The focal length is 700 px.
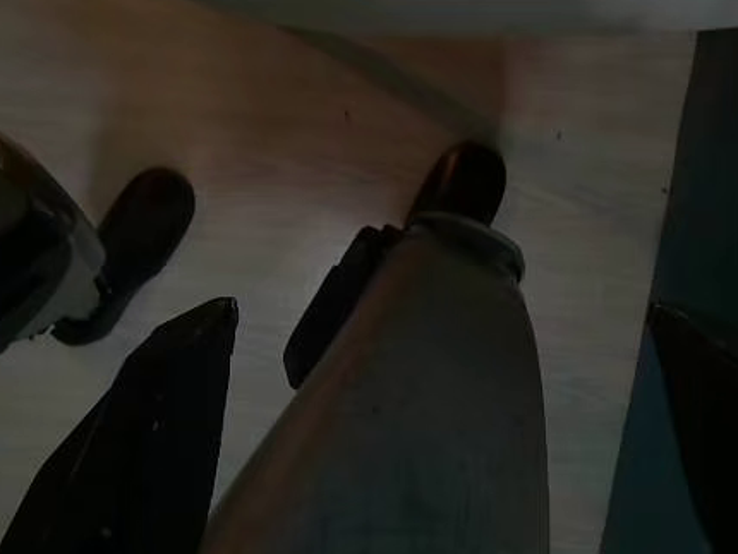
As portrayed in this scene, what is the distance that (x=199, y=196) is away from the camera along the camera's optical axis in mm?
644

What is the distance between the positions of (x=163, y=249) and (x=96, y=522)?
22.97 inches

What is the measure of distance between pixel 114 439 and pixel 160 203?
576 mm

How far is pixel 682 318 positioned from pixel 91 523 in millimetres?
83

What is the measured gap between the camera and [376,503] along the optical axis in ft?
0.42

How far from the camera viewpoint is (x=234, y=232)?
0.66 meters

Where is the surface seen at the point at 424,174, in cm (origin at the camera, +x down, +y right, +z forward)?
(-9.3, 5.0, 62.2)

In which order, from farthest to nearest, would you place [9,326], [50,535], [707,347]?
[9,326] → [707,347] → [50,535]

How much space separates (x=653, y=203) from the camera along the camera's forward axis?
619mm

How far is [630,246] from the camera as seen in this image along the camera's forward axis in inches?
24.79

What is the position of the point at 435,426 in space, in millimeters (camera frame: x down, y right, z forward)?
(31, 14, 149)

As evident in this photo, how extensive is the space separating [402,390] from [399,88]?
1.611ft

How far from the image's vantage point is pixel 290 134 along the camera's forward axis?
62.2cm

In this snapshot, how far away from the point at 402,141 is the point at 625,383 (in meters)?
0.31

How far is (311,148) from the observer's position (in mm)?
624

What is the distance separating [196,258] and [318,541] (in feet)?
1.85

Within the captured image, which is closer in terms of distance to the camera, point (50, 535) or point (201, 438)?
point (50, 535)

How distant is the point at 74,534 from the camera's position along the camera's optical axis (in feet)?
0.23

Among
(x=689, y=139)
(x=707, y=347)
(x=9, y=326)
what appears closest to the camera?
(x=707, y=347)

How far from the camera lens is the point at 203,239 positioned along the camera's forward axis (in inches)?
25.86

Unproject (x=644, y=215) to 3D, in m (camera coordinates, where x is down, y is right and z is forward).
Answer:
(-0.056, 0.250, 0.622)

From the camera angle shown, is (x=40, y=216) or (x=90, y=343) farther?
(x=90, y=343)

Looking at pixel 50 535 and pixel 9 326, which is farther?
pixel 9 326
